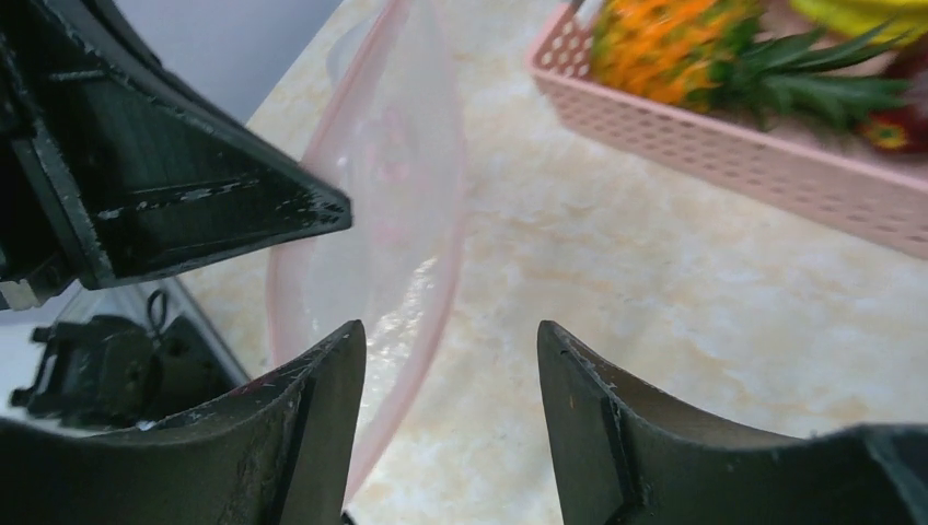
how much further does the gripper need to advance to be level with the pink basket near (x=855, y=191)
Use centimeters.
11.5 cm
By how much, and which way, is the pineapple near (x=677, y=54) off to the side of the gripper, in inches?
Right: 5.5 in
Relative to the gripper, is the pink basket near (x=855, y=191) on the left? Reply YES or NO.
NO
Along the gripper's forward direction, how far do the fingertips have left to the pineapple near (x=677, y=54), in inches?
8.4 in
